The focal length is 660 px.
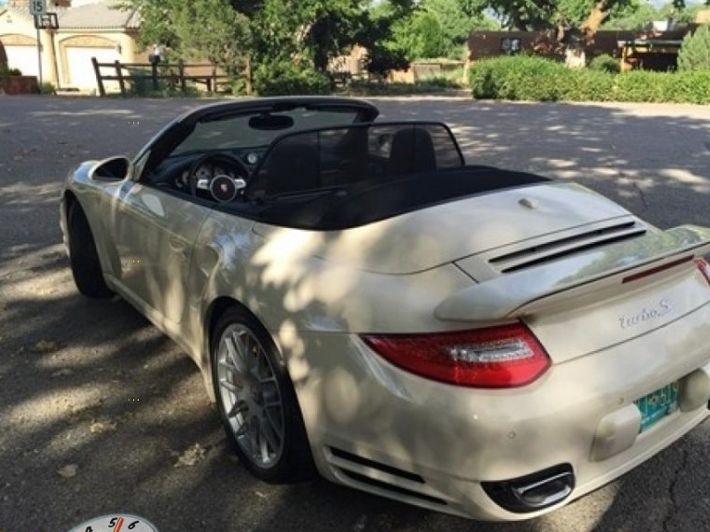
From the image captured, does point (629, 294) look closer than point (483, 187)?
Yes

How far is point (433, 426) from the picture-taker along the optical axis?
1990 mm

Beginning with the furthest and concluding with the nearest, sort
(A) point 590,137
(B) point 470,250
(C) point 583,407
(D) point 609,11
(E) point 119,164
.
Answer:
(D) point 609,11 → (A) point 590,137 → (E) point 119,164 → (B) point 470,250 → (C) point 583,407

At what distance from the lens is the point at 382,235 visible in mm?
2460

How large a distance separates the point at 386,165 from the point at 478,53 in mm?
39656

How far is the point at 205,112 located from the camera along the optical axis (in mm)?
3752

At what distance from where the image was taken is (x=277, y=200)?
123 inches

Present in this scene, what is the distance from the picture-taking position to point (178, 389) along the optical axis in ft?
11.4

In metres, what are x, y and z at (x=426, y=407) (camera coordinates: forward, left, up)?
(2.00, -0.22, -0.43)

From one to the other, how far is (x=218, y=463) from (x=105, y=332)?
169 cm

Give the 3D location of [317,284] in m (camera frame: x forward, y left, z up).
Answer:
(2.39, 0.13, -0.07)

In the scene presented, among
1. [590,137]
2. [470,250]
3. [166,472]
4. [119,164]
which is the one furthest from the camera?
[590,137]

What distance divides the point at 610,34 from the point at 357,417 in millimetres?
41232

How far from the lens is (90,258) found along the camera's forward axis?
4.54 meters

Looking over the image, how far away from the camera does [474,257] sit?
91.0 inches

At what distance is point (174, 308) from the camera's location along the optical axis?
340 cm

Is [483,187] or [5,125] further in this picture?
[5,125]

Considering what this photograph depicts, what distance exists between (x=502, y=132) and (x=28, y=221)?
412 inches

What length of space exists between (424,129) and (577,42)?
1430 inches

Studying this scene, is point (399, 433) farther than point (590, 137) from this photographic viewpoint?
No

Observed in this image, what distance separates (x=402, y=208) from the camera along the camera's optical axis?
264 centimetres

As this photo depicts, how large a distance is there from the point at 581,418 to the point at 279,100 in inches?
110

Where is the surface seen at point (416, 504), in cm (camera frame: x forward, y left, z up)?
(217, -20, -79)
